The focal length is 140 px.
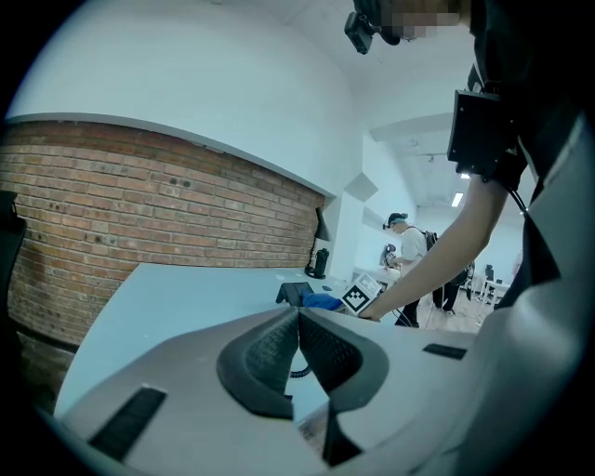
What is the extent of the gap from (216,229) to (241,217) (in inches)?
6.51

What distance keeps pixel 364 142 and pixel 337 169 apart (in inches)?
14.27

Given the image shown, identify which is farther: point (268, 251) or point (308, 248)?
point (308, 248)

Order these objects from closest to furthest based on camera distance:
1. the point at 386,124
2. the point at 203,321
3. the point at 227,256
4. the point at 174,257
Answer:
1. the point at 203,321
2. the point at 174,257
3. the point at 227,256
4. the point at 386,124

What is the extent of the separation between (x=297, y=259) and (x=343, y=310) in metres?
0.835

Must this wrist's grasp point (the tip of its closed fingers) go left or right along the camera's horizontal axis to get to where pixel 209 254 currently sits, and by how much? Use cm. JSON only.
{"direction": "left", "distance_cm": 51.7}

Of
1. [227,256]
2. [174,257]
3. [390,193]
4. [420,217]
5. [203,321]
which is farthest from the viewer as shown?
[420,217]

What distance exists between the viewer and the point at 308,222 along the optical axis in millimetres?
1186

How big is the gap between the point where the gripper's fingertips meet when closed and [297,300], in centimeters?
38.2

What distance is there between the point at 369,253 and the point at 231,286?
2.074m

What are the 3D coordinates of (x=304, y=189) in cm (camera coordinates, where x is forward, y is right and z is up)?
(111.3, 4.4, 39.7)

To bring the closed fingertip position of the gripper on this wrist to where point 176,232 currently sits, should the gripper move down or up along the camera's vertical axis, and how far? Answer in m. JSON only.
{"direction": "up", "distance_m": 0.078}

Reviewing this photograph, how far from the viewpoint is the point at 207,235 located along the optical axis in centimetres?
70.4

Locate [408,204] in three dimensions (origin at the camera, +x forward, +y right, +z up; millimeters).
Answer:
(3145, 2917, 873)

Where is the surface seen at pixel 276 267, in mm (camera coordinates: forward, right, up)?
(1028, -168, -222)

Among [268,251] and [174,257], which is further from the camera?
[268,251]

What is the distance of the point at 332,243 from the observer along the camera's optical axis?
1.140 m

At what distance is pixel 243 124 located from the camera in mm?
607

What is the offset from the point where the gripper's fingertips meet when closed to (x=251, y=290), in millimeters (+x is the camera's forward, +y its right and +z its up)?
(478, -221, -183)

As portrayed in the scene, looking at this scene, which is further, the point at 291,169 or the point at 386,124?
the point at 386,124

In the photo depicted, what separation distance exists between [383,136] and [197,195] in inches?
65.27

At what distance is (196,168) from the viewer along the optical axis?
613 millimetres

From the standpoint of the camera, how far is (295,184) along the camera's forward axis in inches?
41.17

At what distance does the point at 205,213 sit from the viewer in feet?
2.239

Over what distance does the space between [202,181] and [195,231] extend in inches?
10.83

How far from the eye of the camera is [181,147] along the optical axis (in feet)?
1.763

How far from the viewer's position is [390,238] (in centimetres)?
276.0
